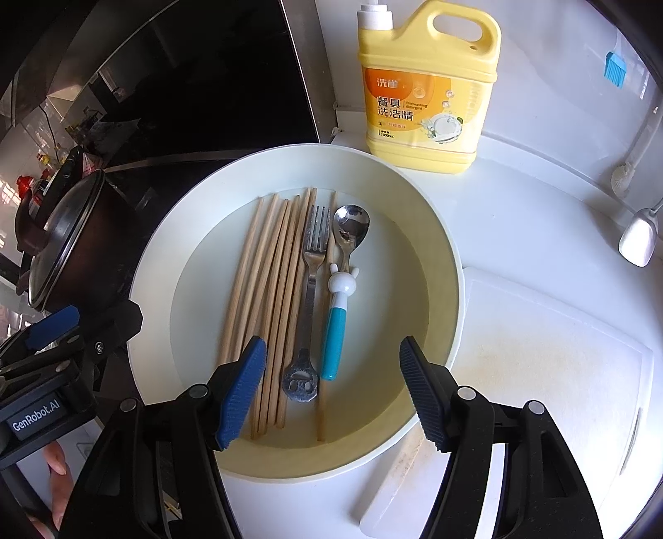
depth of the jug at pixel (427, 87)
Measure in m. No need to be exact. Just the number.
0.18
What depth would a depth sensor at the camera report for the closely packed chopsticks at pixel (265, 299)? Measure in m. No need to be exact. Just the number.
0.23
Checking: how far is the fork at pixel (311, 290) from my camera right now? Measure in m. No need to be exact. Just the number.
0.22
Is the point at (535, 305) more distant from the camera than 0.1 m? Yes or no?
Yes
how far between the jug at pixel (427, 87) and the closely packed chopsticks at pixel (265, 299)
Measure in m. No need to be exact. Just the number.
0.26
What distance separates the point at (459, 241) from the camera? Measure in m. No need to be exact. Just the number.
0.25
How much further from the lens than the point at (295, 294) is the point at (316, 114)? Measure in m. No need to be exact. Just the number.
0.05
Guess how far the point at (434, 173) is from the lens. Measure in m. No need to be exact. Just the number.
0.29
